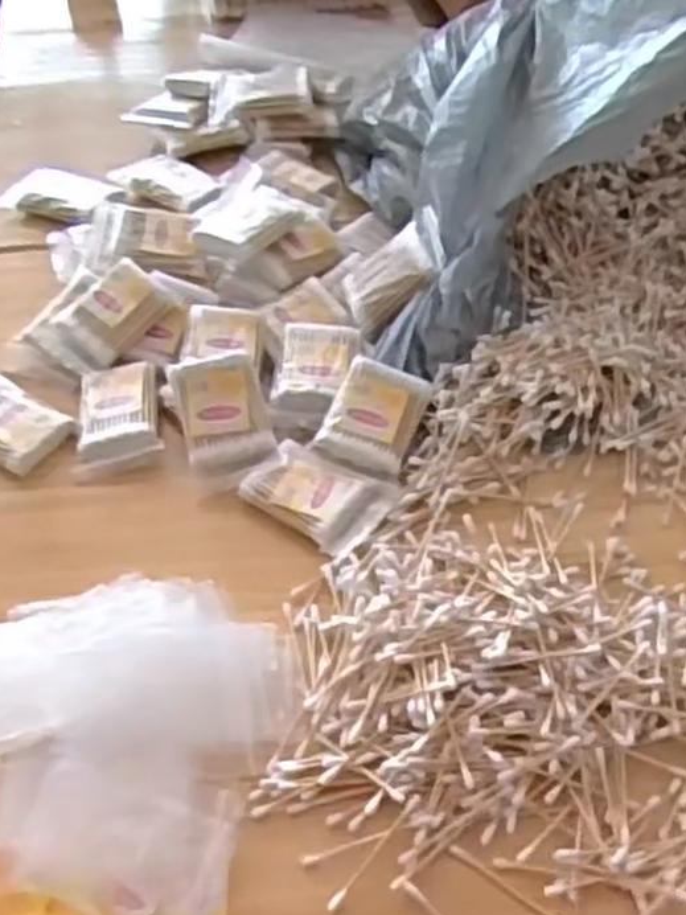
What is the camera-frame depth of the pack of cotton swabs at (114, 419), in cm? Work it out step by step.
Edge pixels: (121, 365), (120, 470)
Actual size across the view ~ 6.8 cm
Size in pixels = sqrt((121 - 120)**2 + (470 - 365)**2) = 105 px
Focal length ~ 1010 px
Depth = focal length * actual size / size in pixels = 1010 * 6.8 / 105 = 65.4 cm
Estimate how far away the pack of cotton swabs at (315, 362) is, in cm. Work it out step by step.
Edge pixels: (281, 350), (360, 350)
Actual size across the view ~ 5.2 cm
Size in pixels = 360 - 281 = 79 px
Depth = focal length * actual size / size in pixels = 1010 * 5.2 / 79 = 66.5 cm
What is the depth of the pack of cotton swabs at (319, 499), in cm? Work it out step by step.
Edge pixels: (267, 459), (373, 527)
Actual size across the view ~ 7.6 cm
Size in pixels = sqrt((373 - 267)**2 + (527 - 459)**2) = 126 px
Depth = focal length * actual size / size in pixels = 1010 * 7.6 / 126 = 60.9 cm
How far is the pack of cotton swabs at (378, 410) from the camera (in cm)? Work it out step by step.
Edge pixels: (395, 369), (353, 469)
Actual size across the view ~ 6.8 cm
Size in pixels = sqrt((395 - 353)**2 + (469 - 369)**2) = 108 px
Depth = focal length * actual size / size in pixels = 1010 * 6.8 / 108 = 63.6 cm
